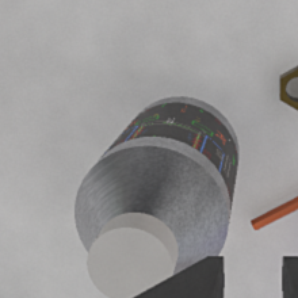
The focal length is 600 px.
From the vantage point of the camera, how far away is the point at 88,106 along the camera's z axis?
337mm

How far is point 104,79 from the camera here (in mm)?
330

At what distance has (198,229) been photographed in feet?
0.752

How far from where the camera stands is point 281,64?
30.9 centimetres

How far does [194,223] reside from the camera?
0.228 meters

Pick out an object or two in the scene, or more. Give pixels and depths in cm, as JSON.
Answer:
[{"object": "bottle", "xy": [158, 197], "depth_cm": 22.5}]

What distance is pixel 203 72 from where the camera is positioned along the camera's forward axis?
0.319 m
